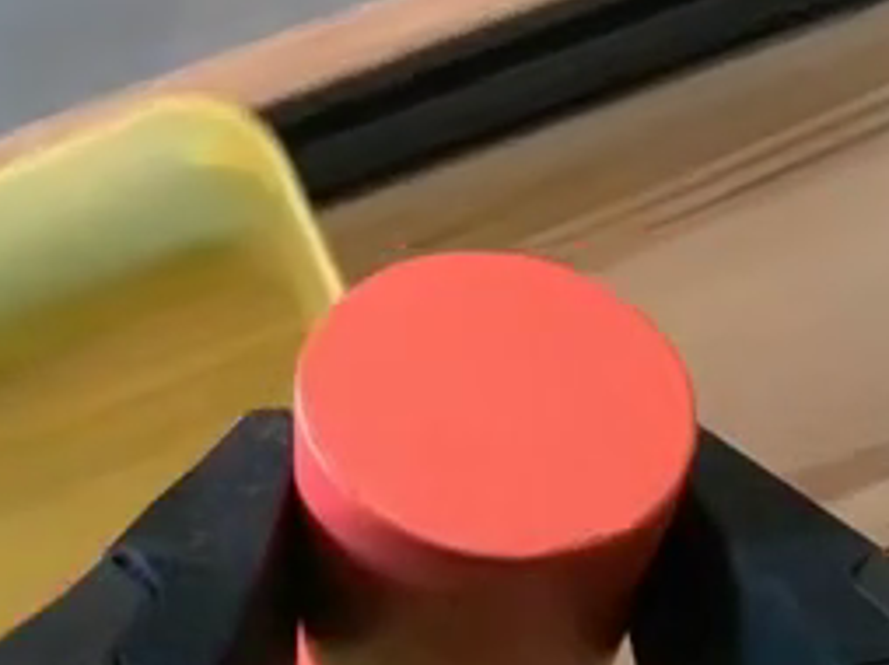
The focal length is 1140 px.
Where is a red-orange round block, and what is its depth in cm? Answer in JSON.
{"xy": [495, 386], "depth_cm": 8.7}
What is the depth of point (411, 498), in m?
0.080
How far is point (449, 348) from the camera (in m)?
0.089
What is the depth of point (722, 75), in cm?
25.4
